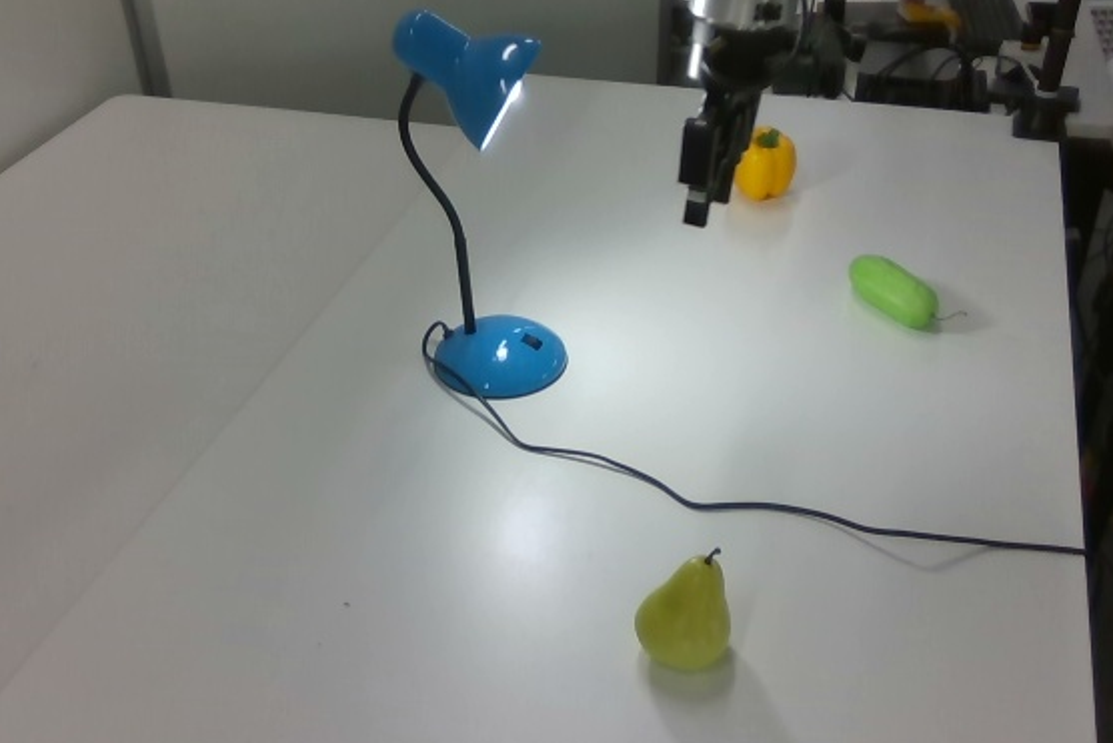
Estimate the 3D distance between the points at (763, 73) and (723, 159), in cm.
7.7
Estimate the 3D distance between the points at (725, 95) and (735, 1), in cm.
7.8
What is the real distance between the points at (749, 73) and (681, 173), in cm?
9.7
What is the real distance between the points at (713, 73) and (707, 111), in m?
0.032
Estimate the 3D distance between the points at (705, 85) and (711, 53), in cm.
2.7
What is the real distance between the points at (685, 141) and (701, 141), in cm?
1.4
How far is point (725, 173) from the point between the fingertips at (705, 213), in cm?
4.1
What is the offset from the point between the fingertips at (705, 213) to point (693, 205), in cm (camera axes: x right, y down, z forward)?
-1.8, 0.0, -4.4
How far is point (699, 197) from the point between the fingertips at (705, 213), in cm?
5.2
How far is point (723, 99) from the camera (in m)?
1.009
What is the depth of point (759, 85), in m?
1.007
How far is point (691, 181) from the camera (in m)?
1.032
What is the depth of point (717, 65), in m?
0.996
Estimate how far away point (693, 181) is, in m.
1.031
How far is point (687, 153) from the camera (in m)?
1.015
